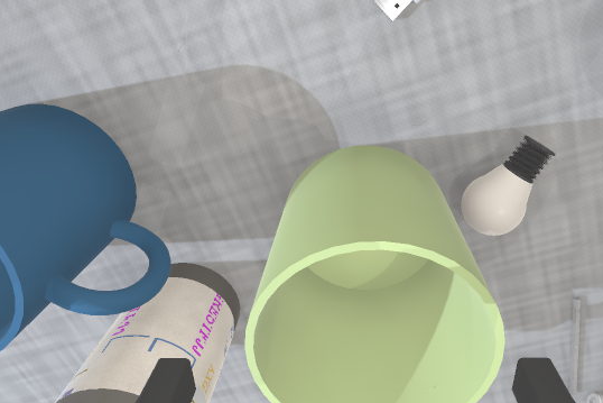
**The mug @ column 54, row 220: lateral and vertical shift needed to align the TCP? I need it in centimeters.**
11.7 to the left, then 1.1 up

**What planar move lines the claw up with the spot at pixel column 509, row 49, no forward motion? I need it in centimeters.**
7.3 to the right, then 6.9 up

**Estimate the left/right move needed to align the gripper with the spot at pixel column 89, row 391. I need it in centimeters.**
10.3 to the left

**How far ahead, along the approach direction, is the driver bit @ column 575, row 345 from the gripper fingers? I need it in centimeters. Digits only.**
12.3

